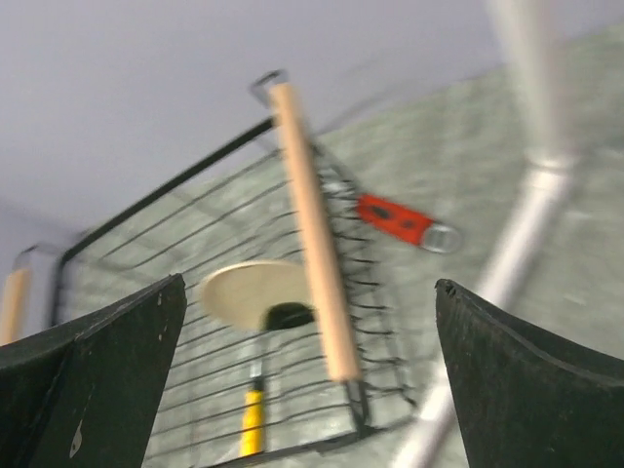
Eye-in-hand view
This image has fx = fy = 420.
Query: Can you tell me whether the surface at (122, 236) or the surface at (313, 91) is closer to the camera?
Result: the surface at (313, 91)
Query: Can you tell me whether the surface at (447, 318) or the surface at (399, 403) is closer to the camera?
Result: the surface at (447, 318)
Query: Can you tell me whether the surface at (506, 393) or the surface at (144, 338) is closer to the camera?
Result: the surface at (506, 393)
